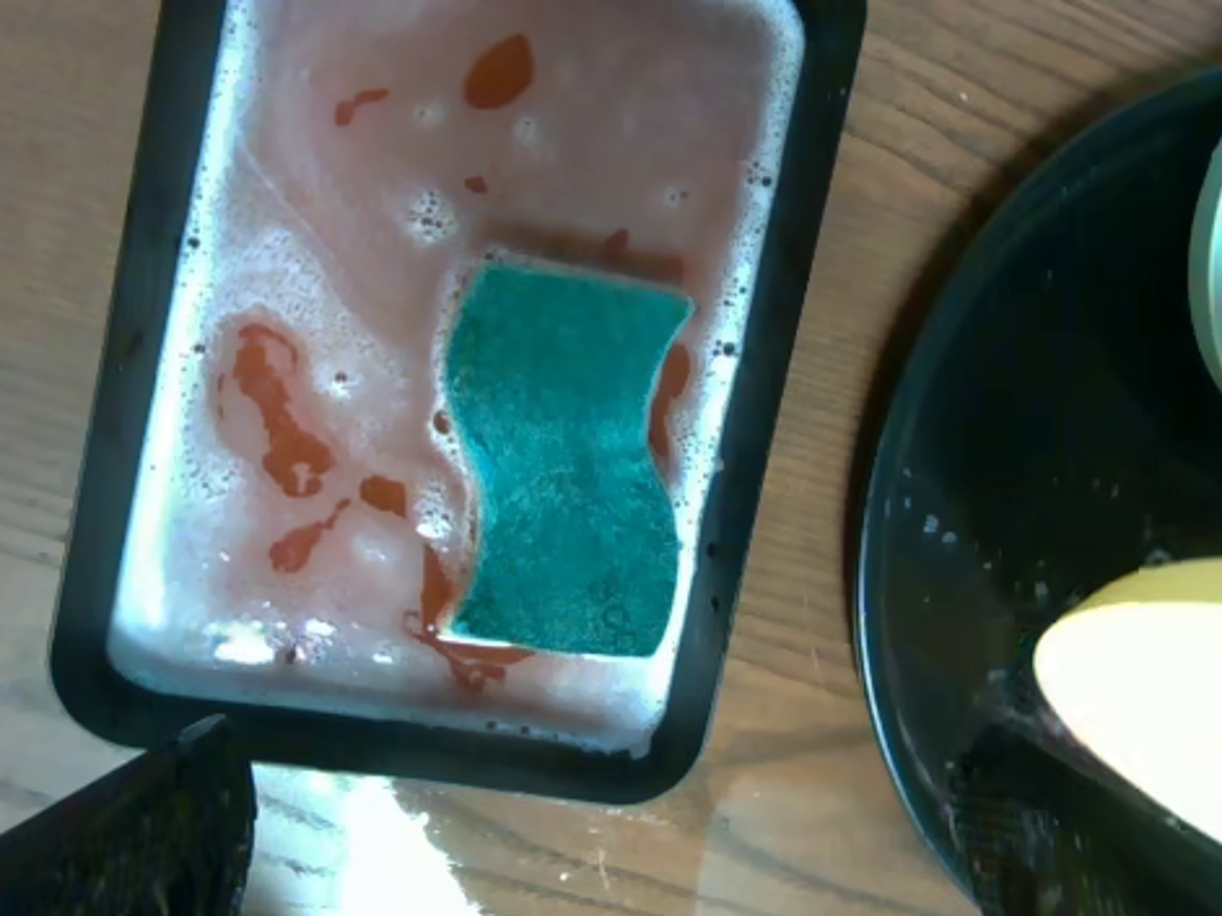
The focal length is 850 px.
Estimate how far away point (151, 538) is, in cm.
25.0
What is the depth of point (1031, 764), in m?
0.081
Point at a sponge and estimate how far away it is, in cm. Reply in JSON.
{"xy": [572, 463], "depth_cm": 27.1}
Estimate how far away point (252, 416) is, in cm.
25.4
